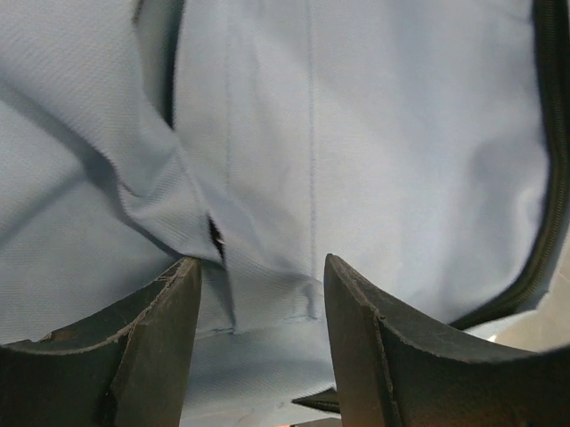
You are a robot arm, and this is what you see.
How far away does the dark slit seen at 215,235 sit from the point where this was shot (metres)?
0.144 metres.
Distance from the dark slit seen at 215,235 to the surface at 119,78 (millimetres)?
63 millimetres.
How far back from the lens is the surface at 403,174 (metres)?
0.206 metres.
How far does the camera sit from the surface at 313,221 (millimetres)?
176 millimetres.
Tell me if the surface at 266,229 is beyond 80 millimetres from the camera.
Yes.
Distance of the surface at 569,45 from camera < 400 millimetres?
Yes.
